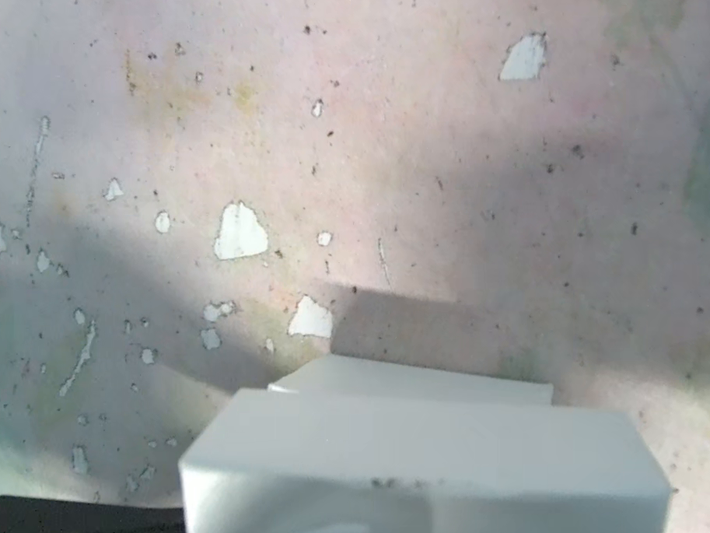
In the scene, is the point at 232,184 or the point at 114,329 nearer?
the point at 232,184

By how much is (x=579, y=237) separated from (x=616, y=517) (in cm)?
8.1

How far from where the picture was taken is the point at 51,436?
0.775ft

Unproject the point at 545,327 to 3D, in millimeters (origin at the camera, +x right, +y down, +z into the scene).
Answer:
(53, 16, 139)

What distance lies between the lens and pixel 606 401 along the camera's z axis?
0.14 m

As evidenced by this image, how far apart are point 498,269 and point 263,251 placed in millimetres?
77

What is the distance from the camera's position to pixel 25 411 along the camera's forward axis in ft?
0.79

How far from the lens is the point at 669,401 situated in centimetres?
12.8

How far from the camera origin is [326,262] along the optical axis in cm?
16.6

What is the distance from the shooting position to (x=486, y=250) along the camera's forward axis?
0.14m

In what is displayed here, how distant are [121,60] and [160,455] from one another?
0.444ft

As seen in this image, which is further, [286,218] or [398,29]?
[286,218]

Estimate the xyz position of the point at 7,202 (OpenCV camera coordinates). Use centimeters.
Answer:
(-13.7, -2.3, 22.4)

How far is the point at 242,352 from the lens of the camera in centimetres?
18.6

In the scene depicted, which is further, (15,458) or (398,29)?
(15,458)

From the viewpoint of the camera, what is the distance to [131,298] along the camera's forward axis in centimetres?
20.4

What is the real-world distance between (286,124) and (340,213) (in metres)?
0.03

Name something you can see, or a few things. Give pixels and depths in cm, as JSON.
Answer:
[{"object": "bow-topped white lid", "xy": [418, 478], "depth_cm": 7.0}]
